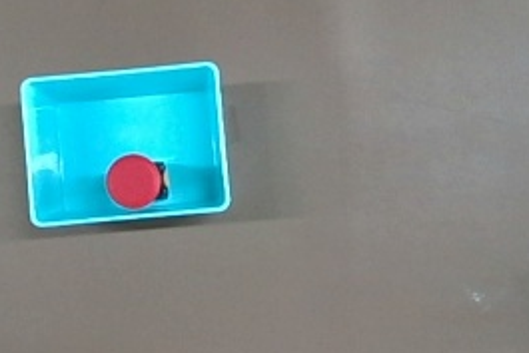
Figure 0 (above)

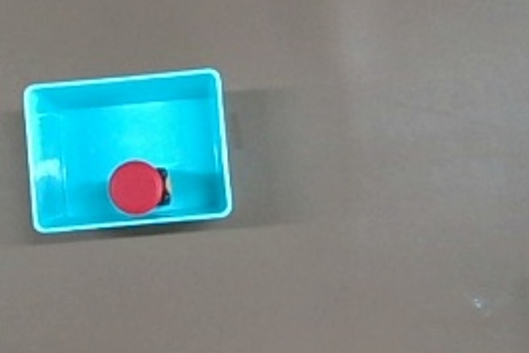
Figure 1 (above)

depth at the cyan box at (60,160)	62.8 centimetres
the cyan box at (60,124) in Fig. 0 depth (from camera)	62.6 centimetres
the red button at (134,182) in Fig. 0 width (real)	4.2 centimetres
